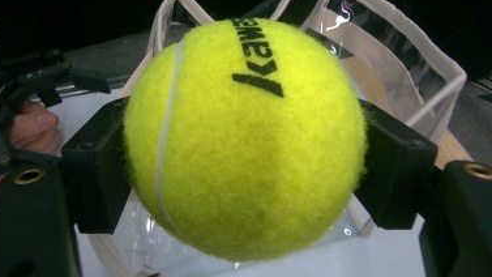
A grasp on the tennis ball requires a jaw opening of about 6.5 centimetres.
